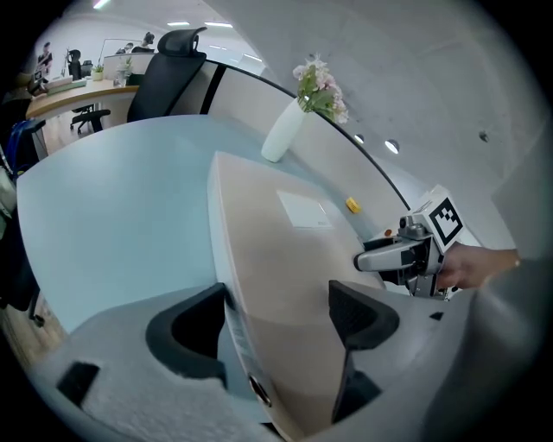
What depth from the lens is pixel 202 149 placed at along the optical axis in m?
0.233

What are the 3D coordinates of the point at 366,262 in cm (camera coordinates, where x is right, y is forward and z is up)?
(11.9, 14.5, -5.9)

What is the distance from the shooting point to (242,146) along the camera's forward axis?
0.346m

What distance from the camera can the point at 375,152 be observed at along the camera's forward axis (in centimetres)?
530.8

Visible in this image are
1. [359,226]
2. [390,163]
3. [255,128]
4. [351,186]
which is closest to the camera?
[359,226]

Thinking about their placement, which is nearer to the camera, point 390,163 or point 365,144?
point 390,163

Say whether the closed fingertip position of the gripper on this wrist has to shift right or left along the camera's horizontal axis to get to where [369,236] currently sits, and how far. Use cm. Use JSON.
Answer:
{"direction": "right", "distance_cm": 41.3}

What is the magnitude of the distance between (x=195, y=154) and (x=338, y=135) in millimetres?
640

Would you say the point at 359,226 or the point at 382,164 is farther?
the point at 382,164

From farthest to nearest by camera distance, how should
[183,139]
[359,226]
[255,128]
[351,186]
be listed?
1. [351,186]
2. [255,128]
3. [359,226]
4. [183,139]

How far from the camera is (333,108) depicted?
24.9cm

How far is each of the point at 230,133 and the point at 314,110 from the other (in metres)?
0.268

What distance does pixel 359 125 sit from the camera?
16.143ft

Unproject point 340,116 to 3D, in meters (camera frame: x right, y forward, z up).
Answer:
(0.160, 0.256, 0.252)

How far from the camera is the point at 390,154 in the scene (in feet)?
14.226

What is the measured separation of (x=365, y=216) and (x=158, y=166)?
0.930 meters

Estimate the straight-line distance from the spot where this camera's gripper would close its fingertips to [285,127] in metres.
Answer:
0.365

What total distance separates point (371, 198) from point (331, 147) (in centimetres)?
41.6

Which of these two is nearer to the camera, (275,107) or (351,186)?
(275,107)

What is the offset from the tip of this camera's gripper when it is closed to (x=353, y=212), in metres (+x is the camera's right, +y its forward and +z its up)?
(0.358, 0.446, 0.078)

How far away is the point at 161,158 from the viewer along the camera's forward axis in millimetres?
159

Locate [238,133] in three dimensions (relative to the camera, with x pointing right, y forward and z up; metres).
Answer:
(-0.133, 0.412, 0.307)

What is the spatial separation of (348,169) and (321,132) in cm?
24.8

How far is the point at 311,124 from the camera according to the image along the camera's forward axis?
21.30 inches

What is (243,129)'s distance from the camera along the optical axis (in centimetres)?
47.1

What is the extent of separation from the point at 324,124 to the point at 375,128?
6396 mm
